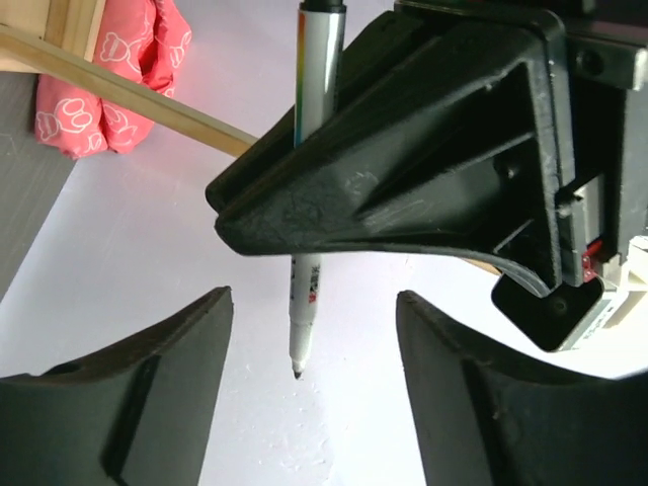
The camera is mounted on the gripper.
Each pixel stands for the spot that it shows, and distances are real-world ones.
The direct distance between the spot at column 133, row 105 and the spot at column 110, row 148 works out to 29 cm.
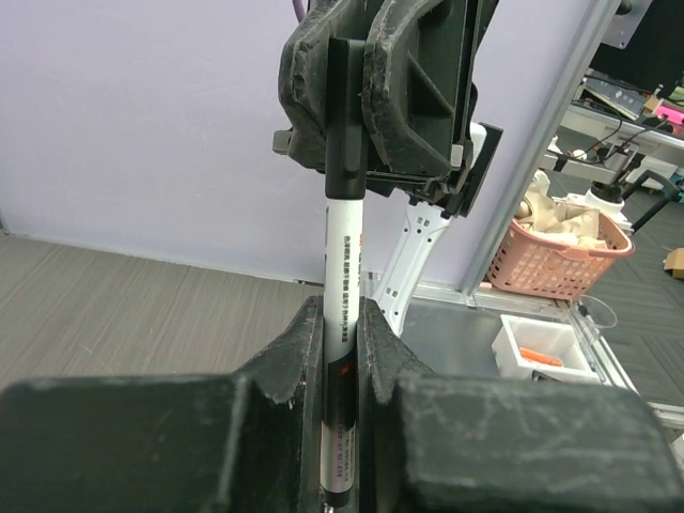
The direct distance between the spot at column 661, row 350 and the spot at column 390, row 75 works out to 276 cm.
